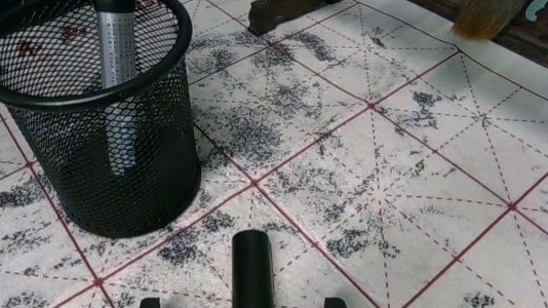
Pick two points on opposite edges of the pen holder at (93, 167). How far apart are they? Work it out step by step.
Physical span ≈ 8.1 cm
Edges: (30, 147), (191, 38)
Apparent span = √((191 − 30)² + (147 − 38)²) = 194 px
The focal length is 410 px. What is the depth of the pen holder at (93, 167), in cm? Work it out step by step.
Distance from the camera = focal length × physical span ÷ apparent span = 410 × 8.1 ÷ 194 = 17.1 cm
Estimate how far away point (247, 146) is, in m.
0.254
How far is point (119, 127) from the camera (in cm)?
15.9
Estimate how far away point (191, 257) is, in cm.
20.9
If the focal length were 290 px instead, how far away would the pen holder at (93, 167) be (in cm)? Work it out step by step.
Distance from the camera = focal length × physical span ÷ apparent span = 290 × 8.1 ÷ 194 = 12.1 cm
